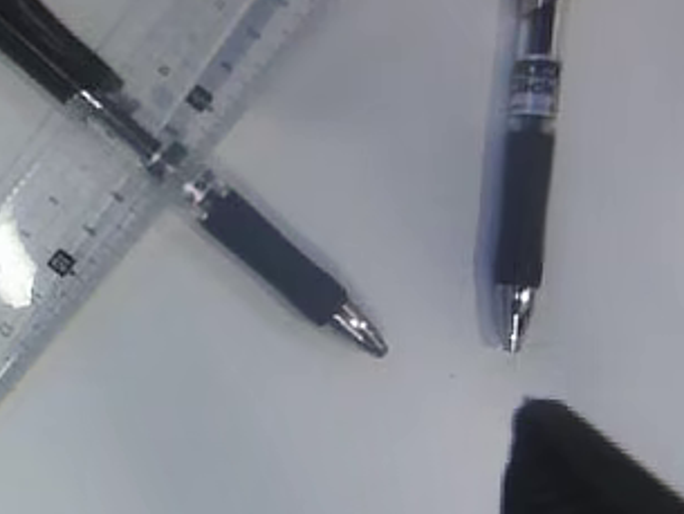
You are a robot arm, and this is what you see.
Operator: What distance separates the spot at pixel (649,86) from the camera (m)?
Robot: 0.295 meters.
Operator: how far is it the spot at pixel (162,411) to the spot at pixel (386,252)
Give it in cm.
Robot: 6.7 centimeters.
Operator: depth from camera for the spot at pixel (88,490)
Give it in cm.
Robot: 25.7 centimeters.
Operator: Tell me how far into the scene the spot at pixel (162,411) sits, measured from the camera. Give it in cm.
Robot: 26.1 centimeters.
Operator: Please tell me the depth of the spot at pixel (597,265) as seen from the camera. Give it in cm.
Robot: 29.0 centimeters.
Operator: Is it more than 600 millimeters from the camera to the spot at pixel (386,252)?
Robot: No.
